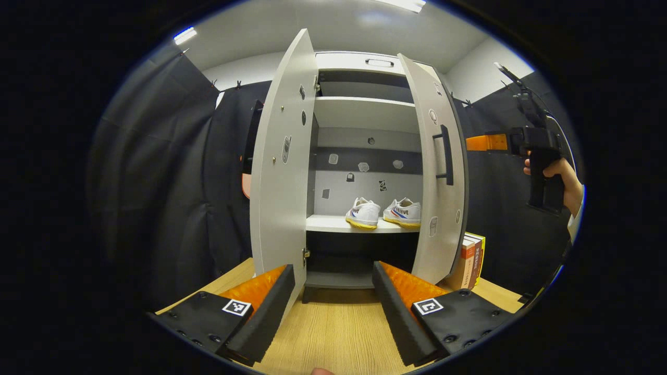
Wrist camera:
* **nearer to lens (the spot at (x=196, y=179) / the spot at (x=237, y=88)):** the spot at (x=196, y=179)
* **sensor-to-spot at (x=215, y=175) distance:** 0.85 m
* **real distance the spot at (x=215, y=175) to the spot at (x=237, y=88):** 0.77 m
